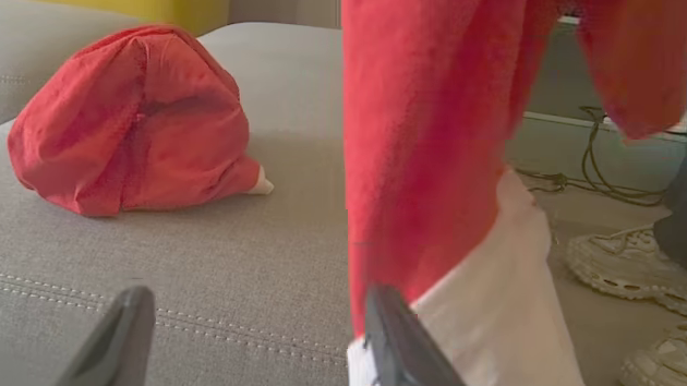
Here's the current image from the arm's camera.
Query: what is distance of pixel (330, 359) to the camera
[A] 0.048m
[B] 0.170m
[C] 0.319m
[D] 0.091m
Result: C
Query: what is distance of the grey seat @ (15, 317) to the camera
[A] 0.648m
[B] 0.322m
Result: B
Query: what is distance of pixel (296, 56) to the camera
[A] 0.853m
[B] 0.399m
Result: A
